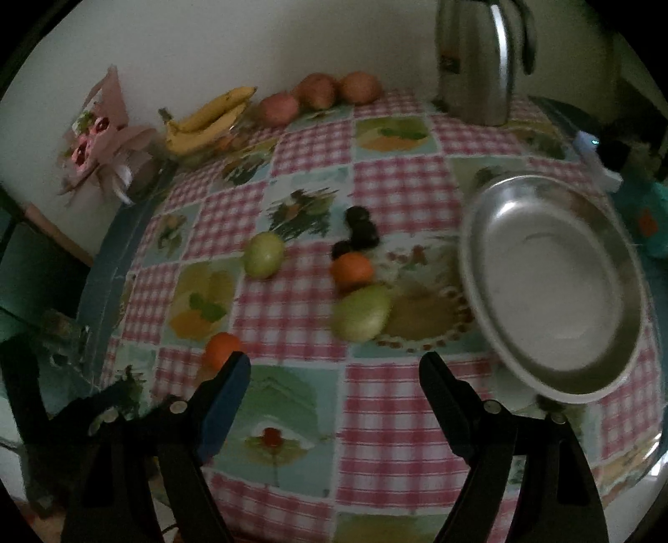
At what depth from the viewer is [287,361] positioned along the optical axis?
22.4 cm

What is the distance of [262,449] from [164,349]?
0.184m

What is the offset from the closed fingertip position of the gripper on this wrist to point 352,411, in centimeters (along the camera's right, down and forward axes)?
(1.5, 6.4, 6.2)

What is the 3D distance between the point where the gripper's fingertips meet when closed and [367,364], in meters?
0.085

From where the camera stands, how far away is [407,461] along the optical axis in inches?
6.23

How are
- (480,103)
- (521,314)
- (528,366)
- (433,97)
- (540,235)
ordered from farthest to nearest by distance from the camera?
(433,97)
(480,103)
(540,235)
(521,314)
(528,366)

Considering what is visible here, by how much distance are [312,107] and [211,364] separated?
0.461 m

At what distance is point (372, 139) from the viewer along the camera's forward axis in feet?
1.060

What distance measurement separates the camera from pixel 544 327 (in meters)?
0.169

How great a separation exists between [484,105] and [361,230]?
30.1cm

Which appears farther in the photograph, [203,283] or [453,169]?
[203,283]

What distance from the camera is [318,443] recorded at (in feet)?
0.603

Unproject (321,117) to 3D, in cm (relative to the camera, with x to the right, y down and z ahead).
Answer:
(-2.1, -31.0, 39.4)

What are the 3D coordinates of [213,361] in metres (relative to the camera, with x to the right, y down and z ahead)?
(-0.108, 0.067, 0.209)

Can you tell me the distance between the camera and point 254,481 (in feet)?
0.577

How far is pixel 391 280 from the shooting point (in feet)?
0.758

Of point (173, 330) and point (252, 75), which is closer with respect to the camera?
point (173, 330)

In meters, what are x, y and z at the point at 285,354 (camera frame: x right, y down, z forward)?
(-0.043, 0.062, 0.227)

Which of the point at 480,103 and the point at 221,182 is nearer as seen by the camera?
the point at 480,103

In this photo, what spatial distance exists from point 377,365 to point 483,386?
0.092 meters

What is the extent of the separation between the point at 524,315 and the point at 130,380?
1.576 ft

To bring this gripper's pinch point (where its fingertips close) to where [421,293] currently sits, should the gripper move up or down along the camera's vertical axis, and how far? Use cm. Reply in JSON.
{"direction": "up", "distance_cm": 3.1}

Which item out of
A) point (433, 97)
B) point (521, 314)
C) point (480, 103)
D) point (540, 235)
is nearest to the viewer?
point (521, 314)

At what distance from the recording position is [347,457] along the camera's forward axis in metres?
0.173

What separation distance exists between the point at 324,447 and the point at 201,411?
5.83 inches

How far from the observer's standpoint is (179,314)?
0.938 feet

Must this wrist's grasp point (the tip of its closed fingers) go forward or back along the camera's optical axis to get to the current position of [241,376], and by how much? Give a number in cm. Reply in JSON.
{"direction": "back", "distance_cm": 2.9}
